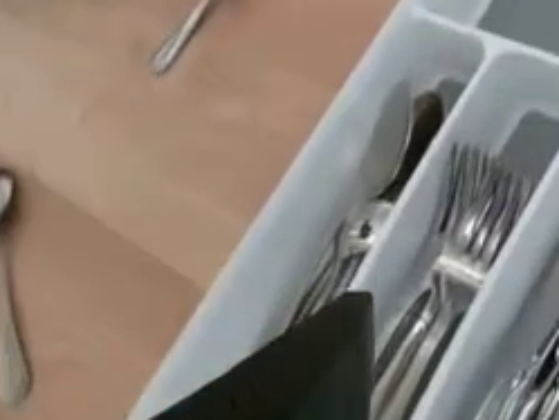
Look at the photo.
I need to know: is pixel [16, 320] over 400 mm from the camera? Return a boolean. true
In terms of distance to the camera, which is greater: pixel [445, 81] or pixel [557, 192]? My answer is pixel [445, 81].
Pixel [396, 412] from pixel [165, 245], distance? approx 196 mm
